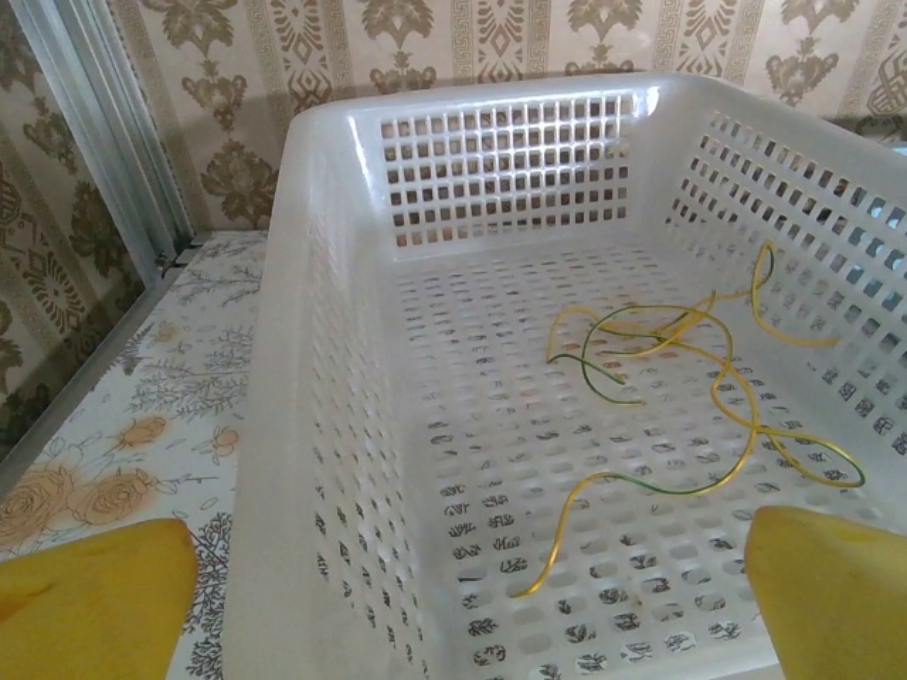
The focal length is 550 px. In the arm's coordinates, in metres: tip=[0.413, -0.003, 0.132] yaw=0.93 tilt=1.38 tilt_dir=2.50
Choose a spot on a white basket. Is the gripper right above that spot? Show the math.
White basket: at (417, 449)
Spot straight below the gripper: below the image
Error right in the image ≈ -0.026 m
Error up in the image ≈ 0.117 m
Image right, in the arm's axes = (cos(yaw), sin(yaw)) = (cos(0.93), sin(0.93)) = (0.598, 0.802)
Image up, in the arm's axes = (-sin(yaw), cos(yaw)) = (-0.802, 0.598)
Move = error right × image right + error up × image up = -0.026 × (0.598, 0.802) + 0.117 × (-0.802, 0.598) = (-0.109, 0.049) m
Goal = tip + move = (0.413, -0.003) + (-0.109, 0.049) = (0.304, 0.046) m
Distance to move = √((-0.109)² + 0.049²) = 0.120 m
Lined up (within 0.02 m)? 0.120 ≥ 0.02, so no
